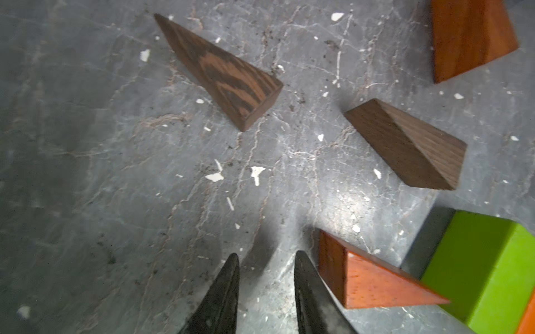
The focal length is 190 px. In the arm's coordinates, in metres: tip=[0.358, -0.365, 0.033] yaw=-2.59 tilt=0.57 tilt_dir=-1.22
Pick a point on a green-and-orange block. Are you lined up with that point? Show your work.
Green-and-orange block: pixel (480, 270)
Where the gripper would land: (263, 255)
Gap right in the image ≈ 0.117 m
Gap up in the image ≈ -0.007 m
Image right, in the arm's axes = (cos(yaw), sin(yaw)) = (cos(-2.59), sin(-2.59)) = (-0.852, -0.524)
Image up, in the arm's axes = (-sin(yaw), cos(yaw)) = (0.524, -0.852)
Move = gap right × image right + gap up × image up = 0.117 × (-0.852, -0.524) + (-0.007) × (0.524, -0.852) = (-0.103, -0.055) m
Goal = tip + move = (0.358, -0.365) + (-0.103, -0.055) = (0.255, -0.420) m
Distance to move = √((-0.103)² + (-0.055)²) = 0.117 m
Lined up (within 0.02 m)? 0.117 ≥ 0.02, so no
